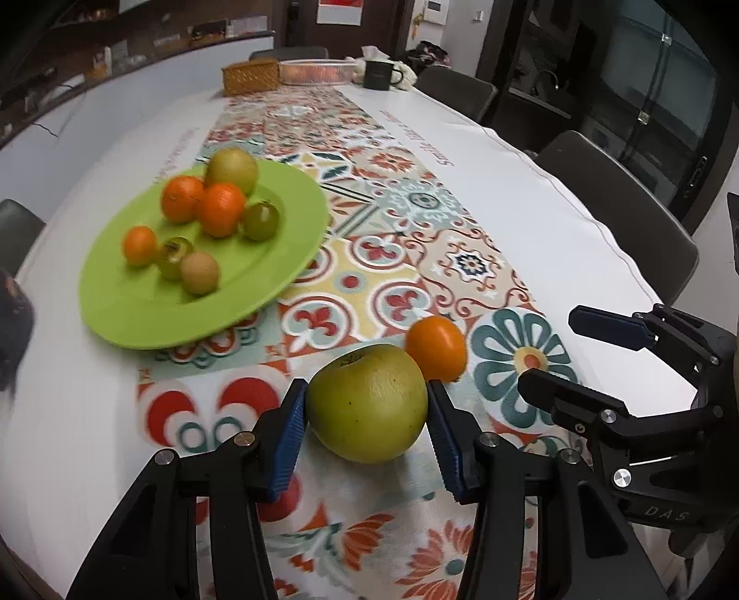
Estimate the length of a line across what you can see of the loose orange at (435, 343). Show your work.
Actual span ≈ 3.6 cm
Endpoints: (420, 320), (458, 378)
Span in pixels = √((458 - 420)² + (378 - 320)²) = 69 px
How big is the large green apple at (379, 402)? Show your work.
Actual span ≈ 4.7 cm
Endpoints: (312, 431), (425, 383)
Span in pixels = √((425 - 312)² + (431 - 383)²) = 123 px
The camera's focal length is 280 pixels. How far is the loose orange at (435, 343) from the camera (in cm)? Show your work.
Distance = focal length · actual span / span in pixels = 280 · 3.6 / 69 = 14.6 cm
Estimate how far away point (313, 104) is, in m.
0.463
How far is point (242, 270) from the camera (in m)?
0.176
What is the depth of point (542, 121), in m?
1.518
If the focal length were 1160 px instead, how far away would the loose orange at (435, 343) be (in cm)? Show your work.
Distance = focal length · actual span / span in pixels = 1160 · 3.6 / 69 = 60.5 cm
